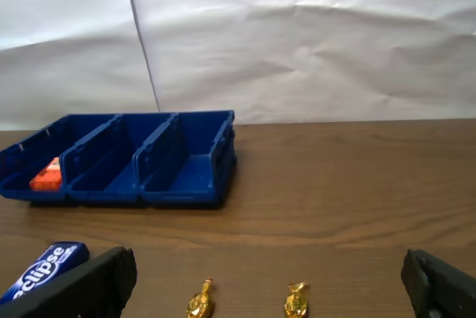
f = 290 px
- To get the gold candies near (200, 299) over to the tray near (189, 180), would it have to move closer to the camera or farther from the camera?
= farther
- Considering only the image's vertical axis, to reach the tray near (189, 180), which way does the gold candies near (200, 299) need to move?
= up
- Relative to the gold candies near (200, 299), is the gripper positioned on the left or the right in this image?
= right
